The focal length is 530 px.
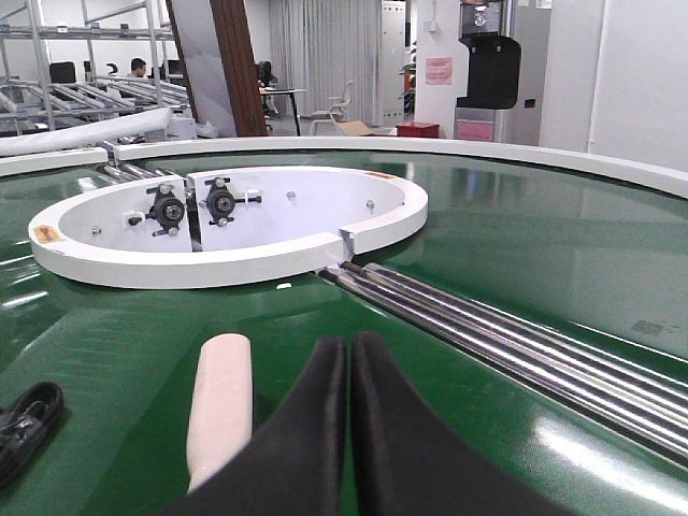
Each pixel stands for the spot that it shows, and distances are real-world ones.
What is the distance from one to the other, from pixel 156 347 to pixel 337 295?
206 mm

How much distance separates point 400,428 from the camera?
78 millimetres

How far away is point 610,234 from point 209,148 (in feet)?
3.91

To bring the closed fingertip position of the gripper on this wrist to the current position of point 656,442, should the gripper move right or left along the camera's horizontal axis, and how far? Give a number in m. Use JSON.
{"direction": "right", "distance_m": 0.215}

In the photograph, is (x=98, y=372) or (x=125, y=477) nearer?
(x=125, y=477)

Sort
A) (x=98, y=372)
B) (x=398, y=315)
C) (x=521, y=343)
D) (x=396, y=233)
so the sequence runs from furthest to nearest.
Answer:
(x=396, y=233), (x=398, y=315), (x=521, y=343), (x=98, y=372)

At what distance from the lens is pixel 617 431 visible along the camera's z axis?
383 millimetres

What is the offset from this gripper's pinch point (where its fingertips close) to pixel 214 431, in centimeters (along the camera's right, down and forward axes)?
(-7.5, 8.0, 18.6)

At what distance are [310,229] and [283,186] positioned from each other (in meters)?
0.11

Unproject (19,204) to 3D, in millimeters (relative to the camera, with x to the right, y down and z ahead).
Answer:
(-638, -70, 1051)

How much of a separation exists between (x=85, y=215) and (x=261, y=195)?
369 millimetres

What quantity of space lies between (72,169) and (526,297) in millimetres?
1242

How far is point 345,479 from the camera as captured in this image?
1.131ft

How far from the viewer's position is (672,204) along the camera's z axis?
3.163 feet

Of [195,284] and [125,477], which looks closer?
[125,477]

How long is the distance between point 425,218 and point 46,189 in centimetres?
86.2

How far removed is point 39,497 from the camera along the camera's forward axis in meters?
0.34

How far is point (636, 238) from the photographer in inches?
31.21

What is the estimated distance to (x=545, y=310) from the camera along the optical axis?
573 millimetres

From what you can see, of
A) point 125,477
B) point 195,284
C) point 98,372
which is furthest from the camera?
point 195,284

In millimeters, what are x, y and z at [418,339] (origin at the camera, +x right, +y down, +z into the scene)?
(72, 96, 516)

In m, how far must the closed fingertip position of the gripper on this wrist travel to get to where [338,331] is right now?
0.42

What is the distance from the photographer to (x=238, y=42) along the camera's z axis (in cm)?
196.9

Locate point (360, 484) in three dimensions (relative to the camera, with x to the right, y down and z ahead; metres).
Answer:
(0.003, 0.049, 0.108)

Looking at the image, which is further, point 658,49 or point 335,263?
point 658,49

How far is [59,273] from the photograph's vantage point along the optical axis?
2.210ft

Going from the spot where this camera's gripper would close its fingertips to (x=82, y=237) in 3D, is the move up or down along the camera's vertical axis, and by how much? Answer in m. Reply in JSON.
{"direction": "up", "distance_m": 0.035}
